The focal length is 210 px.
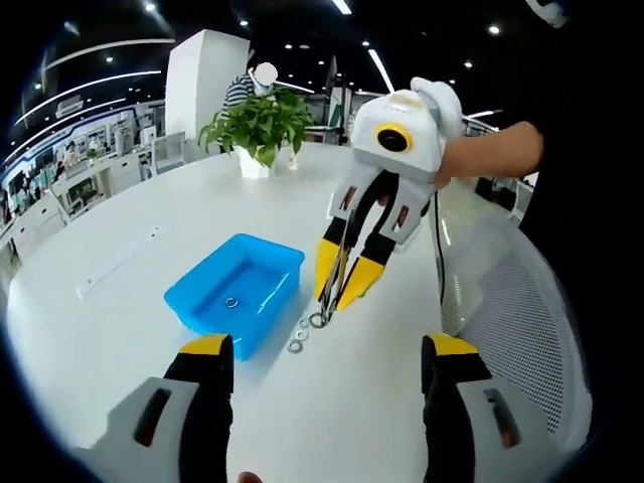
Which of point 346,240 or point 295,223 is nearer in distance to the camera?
point 346,240

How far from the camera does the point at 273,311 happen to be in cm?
24.2

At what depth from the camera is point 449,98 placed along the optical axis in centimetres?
11.1

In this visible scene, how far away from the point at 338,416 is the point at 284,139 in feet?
2.44

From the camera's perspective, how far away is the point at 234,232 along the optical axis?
414 millimetres

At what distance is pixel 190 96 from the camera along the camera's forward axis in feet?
6.67

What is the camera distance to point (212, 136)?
1.788 feet

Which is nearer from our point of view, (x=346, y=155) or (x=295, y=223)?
(x=295, y=223)

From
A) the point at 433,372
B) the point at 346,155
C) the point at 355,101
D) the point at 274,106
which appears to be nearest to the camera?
the point at 433,372

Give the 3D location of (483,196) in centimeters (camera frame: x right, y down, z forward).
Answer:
(360.4, -104.1, 382.2)

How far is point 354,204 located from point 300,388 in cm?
19.1

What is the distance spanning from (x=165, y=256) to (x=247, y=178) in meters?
0.48

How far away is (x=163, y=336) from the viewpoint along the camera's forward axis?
194mm

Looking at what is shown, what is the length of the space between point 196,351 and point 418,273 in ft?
1.21

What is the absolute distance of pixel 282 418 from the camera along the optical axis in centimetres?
15.0

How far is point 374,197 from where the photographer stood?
196 millimetres

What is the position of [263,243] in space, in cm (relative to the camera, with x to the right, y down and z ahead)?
(-9.4, 0.1, 31.0)
